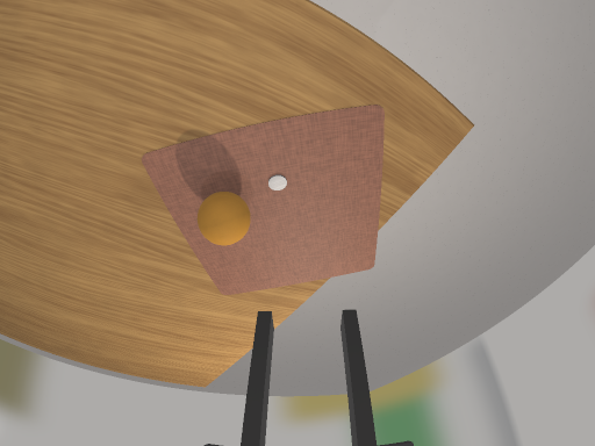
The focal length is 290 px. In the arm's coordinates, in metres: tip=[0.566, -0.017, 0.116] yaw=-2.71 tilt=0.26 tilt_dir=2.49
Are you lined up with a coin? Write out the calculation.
Coin: pixel (277, 182)
Going straight down, the gripper lands at: (275, 117)
Gap right in the picture: about -0.005 m
Gap up in the picture: about -0.076 m
Picture right, in the arm's axes = (cos(yaw), sin(yaw)) = (cos(-2.71), sin(-2.71)) = (-0.908, -0.418)
Picture up, in the arm's axes = (-sin(yaw), cos(yaw)) = (0.418, -0.908)
Move = gap right * picture right + gap up * picture up = -0.005 * (-0.908, -0.418) + (-0.076) * (0.418, -0.908) = (-0.027, 0.071) m
Goal = tip + move = (0.566, -0.017) + (-0.027, 0.071) = (0.539, 0.054) m
Distance to move = sqrt((-0.027)^2 + 0.071^2) = 0.076 m
Lined up (within 0.02 m)? 0.076 >= 0.02, so no
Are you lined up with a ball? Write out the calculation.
Ball: pixel (223, 218)
Going straight down, the gripper lands at: (275, 117)
Gap right in the picture: about -0.060 m
Gap up in the picture: about -0.075 m
Picture right, in the arm's axes = (cos(yaw), sin(yaw)) = (cos(-2.71), sin(-2.71)) = (-0.908, -0.418)
Picture up, in the arm's axes = (-sin(yaw), cos(yaw)) = (0.418, -0.908)
Move = gap right * picture right + gap up * picture up = -0.060 * (-0.908, -0.418) + (-0.075) * (0.418, -0.908) = (0.023, 0.093) m
Goal = tip + move = (0.566, -0.017) + (0.023, 0.093) = (0.589, 0.076) m
Distance to move = sqrt(0.023^2 + 0.093^2) = 0.096 m
Lined up (within 0.02 m)? 0.096 >= 0.02, so no
